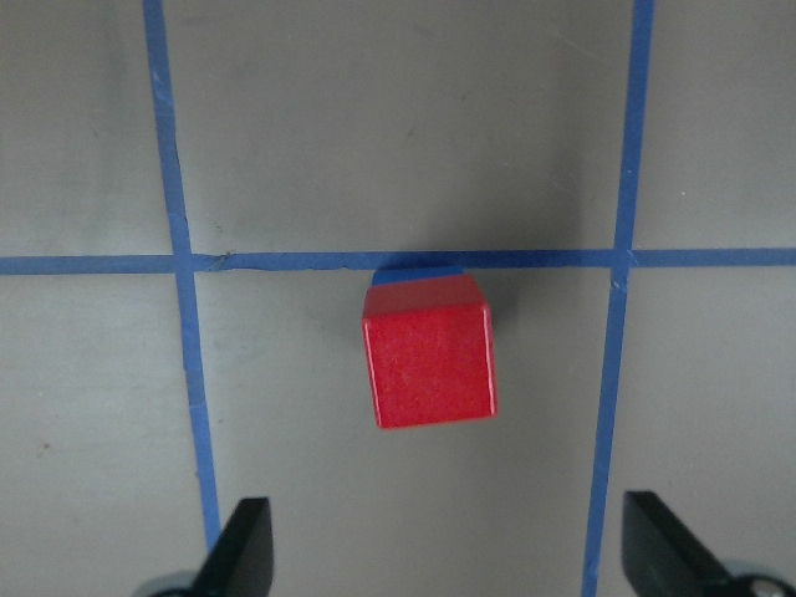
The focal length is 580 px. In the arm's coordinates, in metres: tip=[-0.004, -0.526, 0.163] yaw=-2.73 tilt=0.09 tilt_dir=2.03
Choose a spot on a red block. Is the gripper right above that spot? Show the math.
Red block: pixel (427, 328)
Spot straight below the gripper: (429, 403)
Offset right in the image ≈ -0.001 m
Offset up in the image ≈ 0.031 m
Image right, in the arm's axes = (cos(yaw), sin(yaw)) = (cos(-2.73), sin(-2.73)) = (-0.916, -0.400)
Image up, in the arm's axes = (-sin(yaw), cos(yaw)) = (0.400, -0.916)
Move = offset right · image right + offset up · image up = -0.001 · (-0.916, -0.400) + 0.031 · (0.400, -0.916) = (0.013, -0.028) m
Target = tip + move = (-0.004, -0.526) + (0.013, -0.028) = (0.009, -0.554) m
Length of the move = √(0.013² + (-0.028)²) = 0.031 m
Lined up (within 0.02 m)? 0.031 ≥ 0.02, so no
